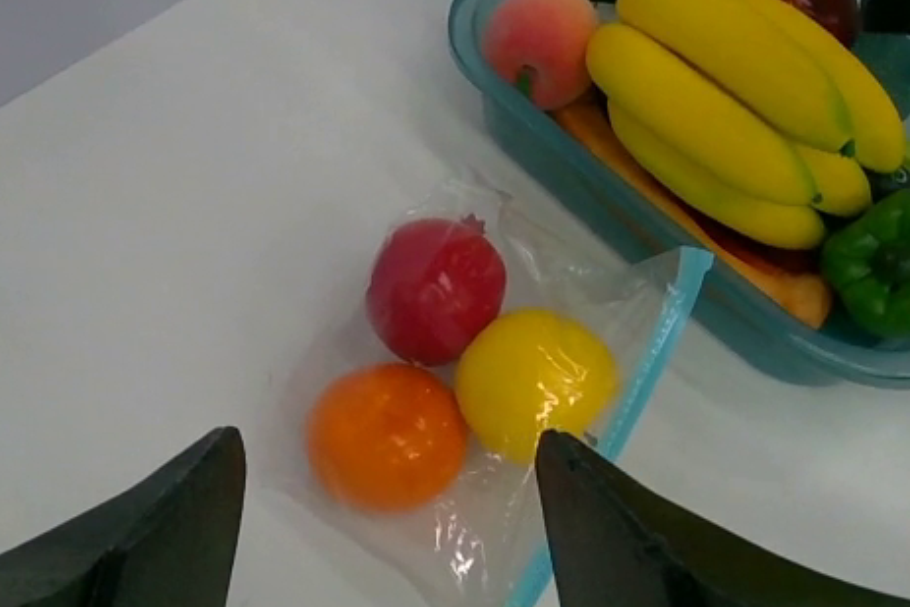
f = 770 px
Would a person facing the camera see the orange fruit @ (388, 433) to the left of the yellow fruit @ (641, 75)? no
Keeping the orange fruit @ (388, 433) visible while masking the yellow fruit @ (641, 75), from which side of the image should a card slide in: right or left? right
